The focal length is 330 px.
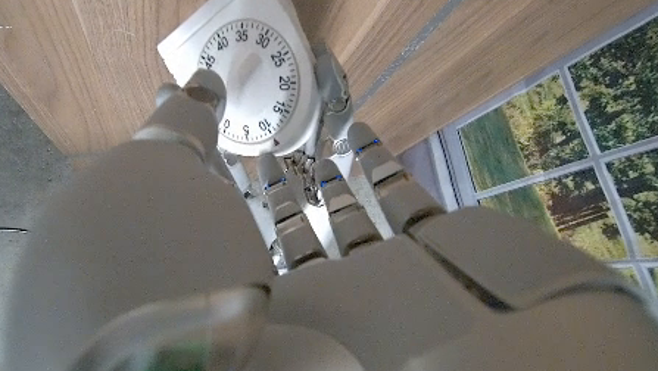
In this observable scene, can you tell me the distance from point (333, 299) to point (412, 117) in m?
0.577

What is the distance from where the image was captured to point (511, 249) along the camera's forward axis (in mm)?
67

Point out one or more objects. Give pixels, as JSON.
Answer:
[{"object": "round numbered dial", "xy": [250, 90]}]

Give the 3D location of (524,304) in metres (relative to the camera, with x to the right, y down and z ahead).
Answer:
(0.031, 0.018, 0.059)

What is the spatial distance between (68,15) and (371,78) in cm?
34.4

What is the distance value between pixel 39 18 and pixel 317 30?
0.251m

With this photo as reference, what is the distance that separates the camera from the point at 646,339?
0.056 meters

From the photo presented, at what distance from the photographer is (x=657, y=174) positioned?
1.601 feet

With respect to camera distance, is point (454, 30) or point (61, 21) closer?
point (61, 21)

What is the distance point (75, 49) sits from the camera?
282 millimetres

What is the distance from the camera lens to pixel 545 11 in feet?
1.281

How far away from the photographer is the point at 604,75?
1.692ft

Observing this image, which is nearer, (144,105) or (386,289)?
(386,289)

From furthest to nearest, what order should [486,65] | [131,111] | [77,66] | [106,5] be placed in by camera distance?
[486,65]
[131,111]
[77,66]
[106,5]

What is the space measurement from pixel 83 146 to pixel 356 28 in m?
0.447

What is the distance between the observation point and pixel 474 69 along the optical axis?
485 mm

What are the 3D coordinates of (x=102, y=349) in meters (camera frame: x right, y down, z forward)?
(-0.030, 0.020, 0.039)

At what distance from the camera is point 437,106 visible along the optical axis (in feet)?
1.909
